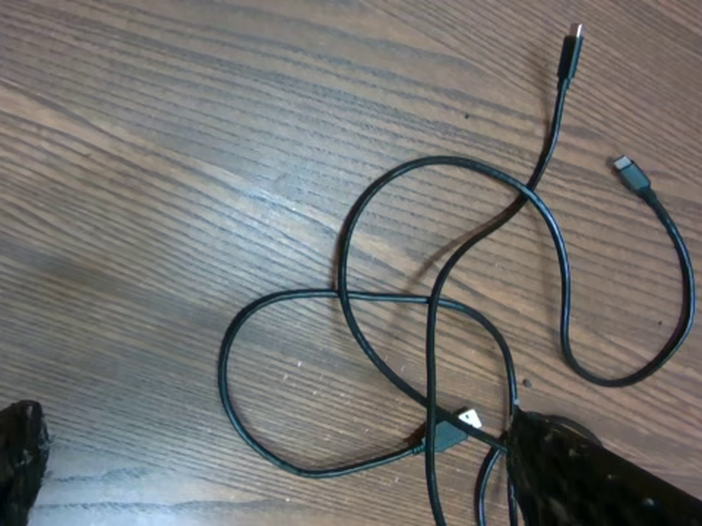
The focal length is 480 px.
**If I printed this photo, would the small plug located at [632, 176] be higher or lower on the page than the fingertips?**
higher

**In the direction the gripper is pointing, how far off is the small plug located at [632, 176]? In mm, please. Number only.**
236

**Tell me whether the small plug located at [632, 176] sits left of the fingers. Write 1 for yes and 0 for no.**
0

